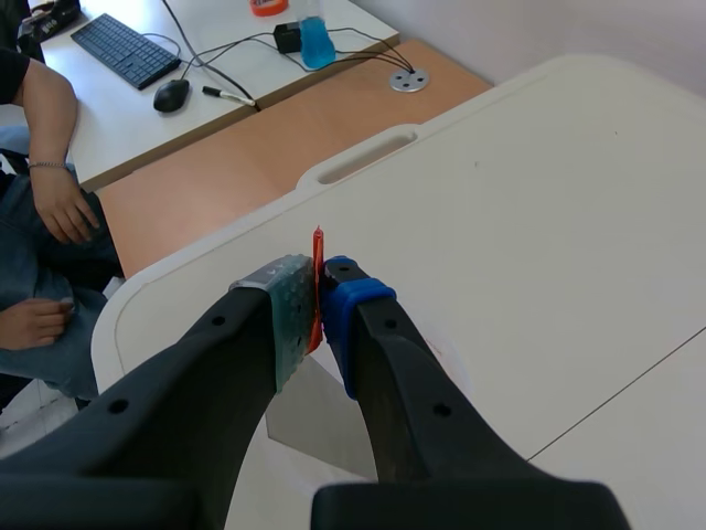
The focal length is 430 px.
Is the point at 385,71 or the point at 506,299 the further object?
the point at 385,71

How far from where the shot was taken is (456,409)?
0.216 feet

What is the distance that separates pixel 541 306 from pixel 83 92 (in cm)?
107.0

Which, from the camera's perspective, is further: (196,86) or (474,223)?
(196,86)

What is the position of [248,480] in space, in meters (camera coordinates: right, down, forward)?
(-0.067, 0.132, 0.258)

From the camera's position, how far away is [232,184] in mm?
723

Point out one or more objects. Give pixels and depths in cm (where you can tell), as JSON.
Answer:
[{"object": "plate", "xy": [314, 425]}, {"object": "desk", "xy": [233, 49], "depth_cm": 96.3}]

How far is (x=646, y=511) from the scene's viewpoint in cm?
22.5

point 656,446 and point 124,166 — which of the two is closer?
point 656,446

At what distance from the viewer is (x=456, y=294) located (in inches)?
12.33

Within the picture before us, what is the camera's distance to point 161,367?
7.3cm

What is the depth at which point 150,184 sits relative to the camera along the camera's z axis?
2.471 ft

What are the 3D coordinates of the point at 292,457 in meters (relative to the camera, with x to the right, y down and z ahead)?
(-0.041, 0.119, 0.262)

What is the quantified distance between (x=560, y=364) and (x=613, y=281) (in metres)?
0.078

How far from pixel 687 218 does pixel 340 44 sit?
0.790m

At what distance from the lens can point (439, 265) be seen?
0.328m

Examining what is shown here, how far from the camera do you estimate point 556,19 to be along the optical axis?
24.19 inches

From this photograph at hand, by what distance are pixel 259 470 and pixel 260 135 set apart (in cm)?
65.2
